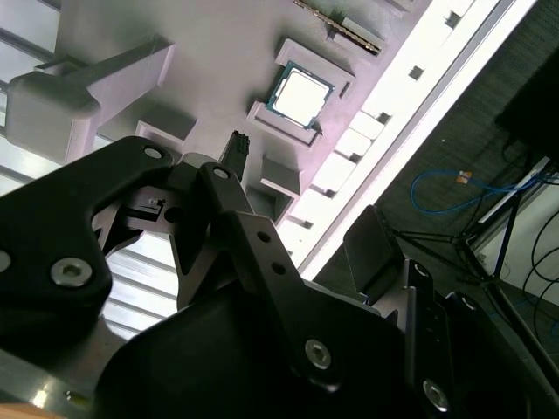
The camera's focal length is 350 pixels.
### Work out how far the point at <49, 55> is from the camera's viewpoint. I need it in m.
Roughly 0.255m.

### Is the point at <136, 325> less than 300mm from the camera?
no

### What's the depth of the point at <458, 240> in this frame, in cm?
It's 124.2cm away.

